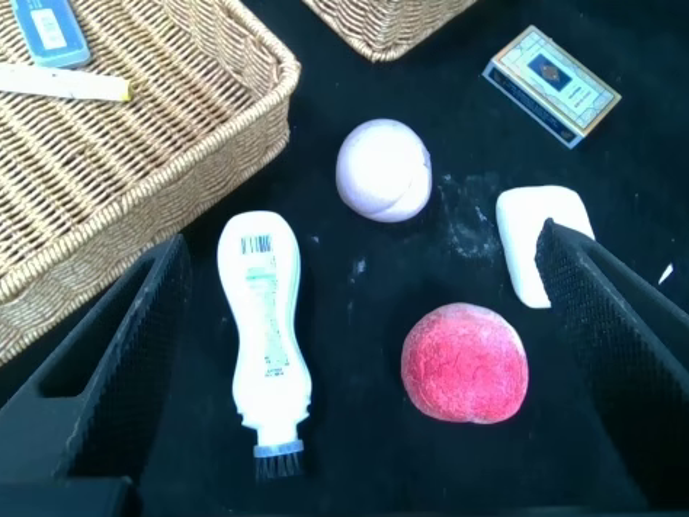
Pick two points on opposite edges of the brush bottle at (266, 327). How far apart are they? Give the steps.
Actual span: about 13.7 cm
Edge pixels: (252, 211), (282, 454)
Span in the image = sqrt((282 - 252)^2 + (454 - 211)^2) = 245 px
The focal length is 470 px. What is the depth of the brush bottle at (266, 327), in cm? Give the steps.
Depth = focal length * actual span / span in the image = 470 * 13.7 / 245 = 26.3 cm
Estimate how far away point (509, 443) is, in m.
0.288
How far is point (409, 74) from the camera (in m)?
0.382
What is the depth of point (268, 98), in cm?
27.1
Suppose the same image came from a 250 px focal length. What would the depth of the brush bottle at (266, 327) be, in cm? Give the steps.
Depth = focal length * actual span / span in the image = 250 * 13.7 / 245 = 14.0 cm
